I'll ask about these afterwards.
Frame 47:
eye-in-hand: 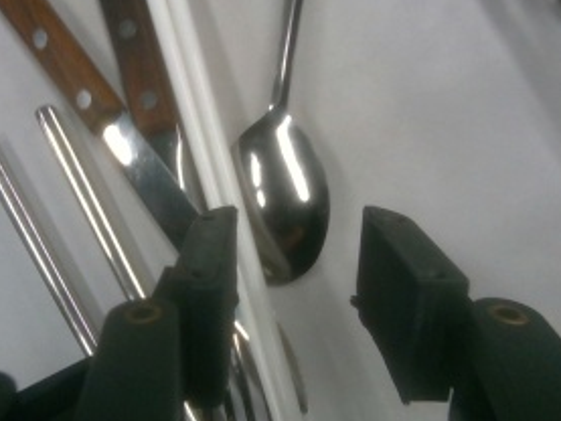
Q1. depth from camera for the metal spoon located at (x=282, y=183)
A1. 137 millimeters

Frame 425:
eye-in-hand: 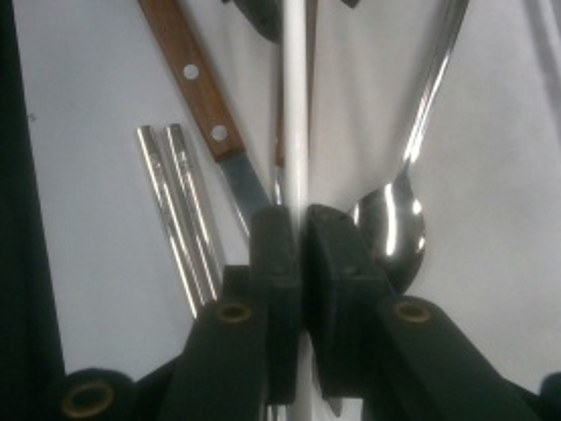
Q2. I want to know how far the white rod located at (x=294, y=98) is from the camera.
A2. 97 millimeters

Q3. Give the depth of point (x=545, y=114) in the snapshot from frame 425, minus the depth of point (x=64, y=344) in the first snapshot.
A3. 62 millimeters

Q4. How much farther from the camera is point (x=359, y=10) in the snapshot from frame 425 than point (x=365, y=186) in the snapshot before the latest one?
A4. 50 millimeters

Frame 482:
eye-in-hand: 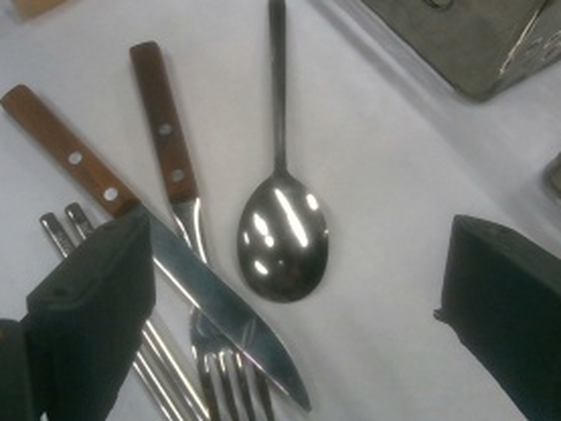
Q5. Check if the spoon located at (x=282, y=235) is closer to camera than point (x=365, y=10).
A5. yes

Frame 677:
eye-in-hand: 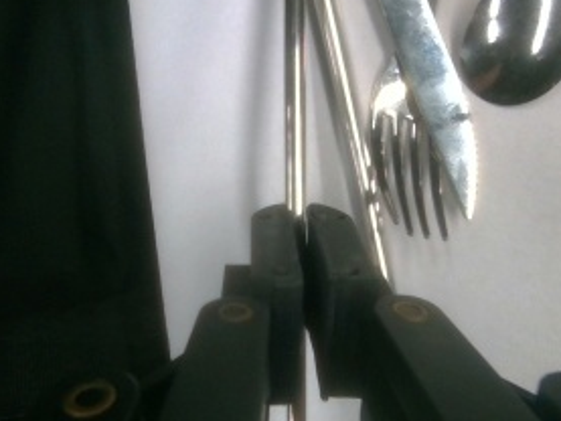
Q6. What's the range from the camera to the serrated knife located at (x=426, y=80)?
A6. 145 millimeters

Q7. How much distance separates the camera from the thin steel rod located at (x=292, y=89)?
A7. 134 millimeters

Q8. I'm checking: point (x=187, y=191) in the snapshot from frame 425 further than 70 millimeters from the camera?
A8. yes

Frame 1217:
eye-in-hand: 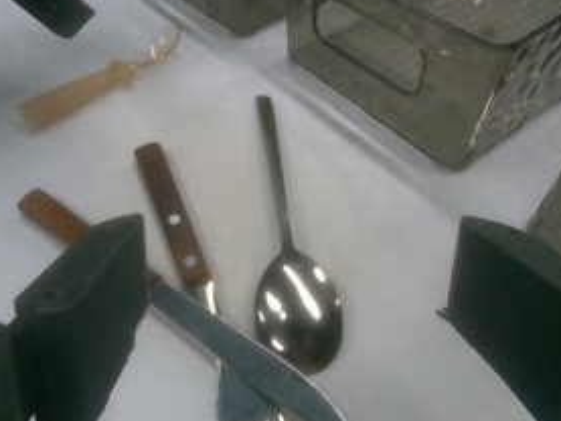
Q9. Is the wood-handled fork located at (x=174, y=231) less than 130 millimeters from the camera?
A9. no

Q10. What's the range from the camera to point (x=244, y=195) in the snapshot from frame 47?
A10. 141 millimeters

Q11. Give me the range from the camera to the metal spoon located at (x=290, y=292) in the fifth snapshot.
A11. 190 millimeters

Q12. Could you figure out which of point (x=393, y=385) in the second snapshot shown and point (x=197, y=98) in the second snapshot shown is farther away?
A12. point (x=197, y=98) in the second snapshot shown

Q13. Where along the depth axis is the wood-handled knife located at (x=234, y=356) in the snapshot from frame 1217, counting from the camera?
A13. 178 millimeters

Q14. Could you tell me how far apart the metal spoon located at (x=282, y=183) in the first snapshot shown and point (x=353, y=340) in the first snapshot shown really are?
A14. 54 millimeters

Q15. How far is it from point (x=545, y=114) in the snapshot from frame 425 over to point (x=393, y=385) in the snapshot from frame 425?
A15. 185 millimeters

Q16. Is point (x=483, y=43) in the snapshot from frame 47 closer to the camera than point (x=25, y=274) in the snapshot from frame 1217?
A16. yes

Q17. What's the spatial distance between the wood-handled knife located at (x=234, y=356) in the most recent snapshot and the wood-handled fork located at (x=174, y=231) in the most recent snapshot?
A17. 69 millimeters

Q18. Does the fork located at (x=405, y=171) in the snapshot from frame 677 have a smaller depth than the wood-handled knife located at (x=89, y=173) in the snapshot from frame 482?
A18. yes

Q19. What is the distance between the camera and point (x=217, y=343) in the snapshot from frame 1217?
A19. 182 millimeters

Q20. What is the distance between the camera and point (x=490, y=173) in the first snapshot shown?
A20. 148 millimeters

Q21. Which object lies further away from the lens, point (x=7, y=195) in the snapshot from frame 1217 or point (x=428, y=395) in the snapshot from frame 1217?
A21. point (x=7, y=195) in the snapshot from frame 1217

